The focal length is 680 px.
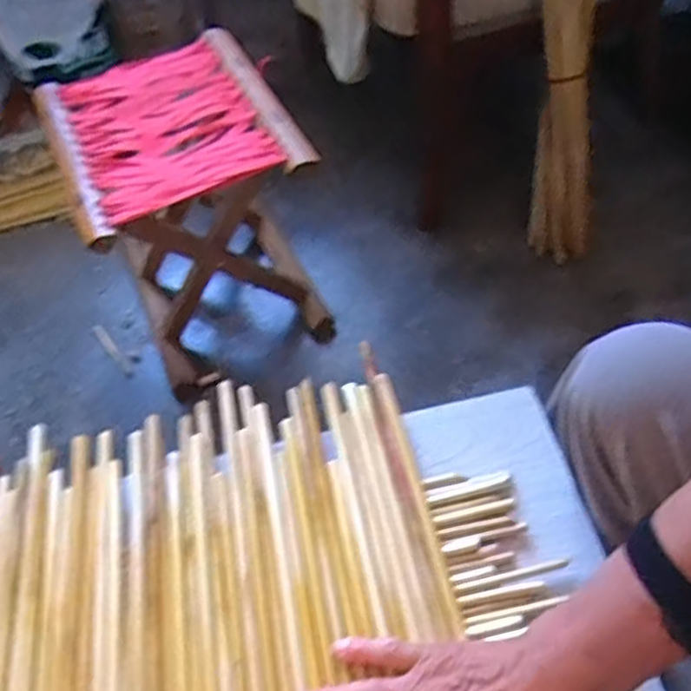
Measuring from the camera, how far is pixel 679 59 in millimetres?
1032

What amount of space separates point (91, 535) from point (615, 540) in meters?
0.37

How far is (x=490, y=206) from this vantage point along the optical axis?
1.04m

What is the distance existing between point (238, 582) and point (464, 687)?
166mm

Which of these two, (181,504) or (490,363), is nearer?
(181,504)

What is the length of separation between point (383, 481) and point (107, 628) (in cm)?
21.4

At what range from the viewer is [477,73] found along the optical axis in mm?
902

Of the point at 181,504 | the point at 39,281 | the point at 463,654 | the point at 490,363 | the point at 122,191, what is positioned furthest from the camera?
the point at 39,281

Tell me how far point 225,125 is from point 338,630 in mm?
577

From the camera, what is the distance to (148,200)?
727 millimetres

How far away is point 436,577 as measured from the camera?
463 millimetres

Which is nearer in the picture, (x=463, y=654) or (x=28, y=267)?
(x=463, y=654)

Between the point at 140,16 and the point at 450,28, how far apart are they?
2.214 ft

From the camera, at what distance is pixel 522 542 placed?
1.585ft

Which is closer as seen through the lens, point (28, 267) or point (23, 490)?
point (23, 490)

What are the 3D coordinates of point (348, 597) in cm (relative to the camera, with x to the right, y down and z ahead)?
(0.2, 17.1, 46.0)

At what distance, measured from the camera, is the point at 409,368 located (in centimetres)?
93.3

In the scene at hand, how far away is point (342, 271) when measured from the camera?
1.02m

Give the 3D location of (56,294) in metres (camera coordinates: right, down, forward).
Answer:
(-0.442, -0.078, 1.040)

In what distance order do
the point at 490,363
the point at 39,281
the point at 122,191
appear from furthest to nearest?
the point at 39,281 → the point at 490,363 → the point at 122,191

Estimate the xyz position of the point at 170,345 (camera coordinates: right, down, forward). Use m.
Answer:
(-0.240, -0.001, 0.931)

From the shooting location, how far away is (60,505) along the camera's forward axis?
0.51 m

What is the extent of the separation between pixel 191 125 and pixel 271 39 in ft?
2.65
